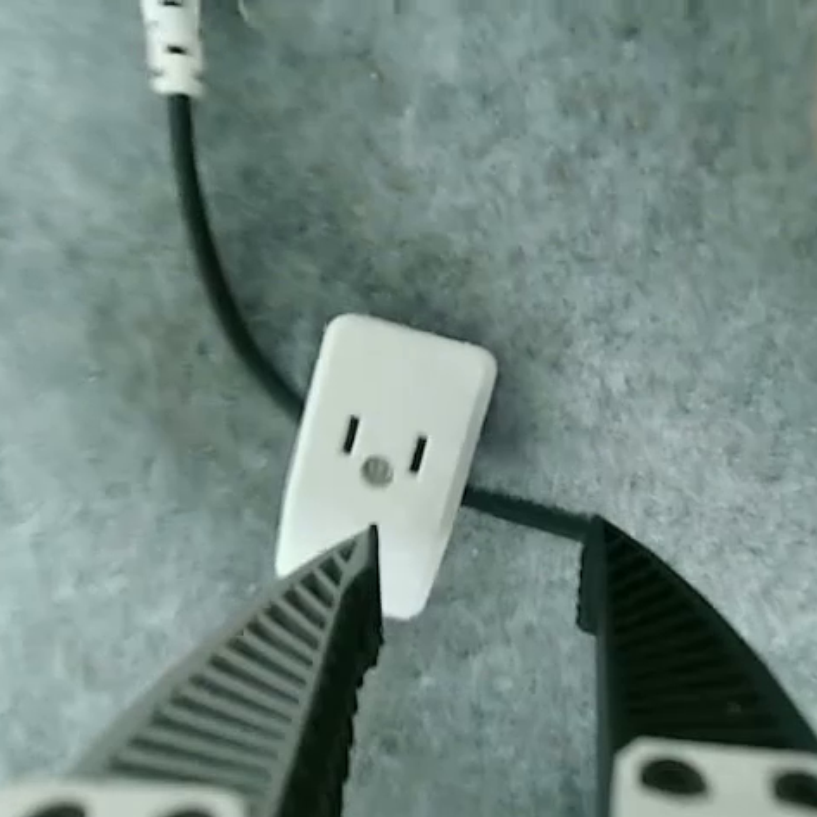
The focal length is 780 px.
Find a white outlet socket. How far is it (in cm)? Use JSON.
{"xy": [380, 453], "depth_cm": 14.8}
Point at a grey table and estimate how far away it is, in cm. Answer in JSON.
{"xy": [740, 346], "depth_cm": 14.7}
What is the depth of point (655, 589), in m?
0.107
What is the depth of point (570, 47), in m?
0.141
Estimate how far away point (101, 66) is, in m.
0.153
